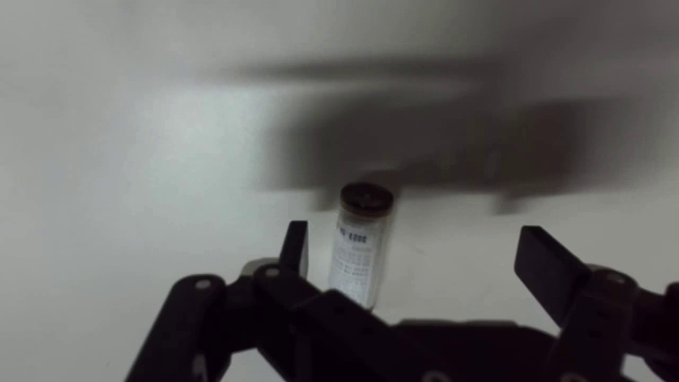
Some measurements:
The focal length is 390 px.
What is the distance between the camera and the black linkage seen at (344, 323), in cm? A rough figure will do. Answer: 9 cm
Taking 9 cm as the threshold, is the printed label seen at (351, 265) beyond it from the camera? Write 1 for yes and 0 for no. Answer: 1
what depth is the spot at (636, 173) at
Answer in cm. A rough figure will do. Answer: 18 cm
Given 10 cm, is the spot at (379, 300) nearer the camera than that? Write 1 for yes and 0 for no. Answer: 0
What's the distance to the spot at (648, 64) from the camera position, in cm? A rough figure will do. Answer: 16 cm
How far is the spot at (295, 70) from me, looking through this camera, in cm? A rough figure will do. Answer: 16 cm
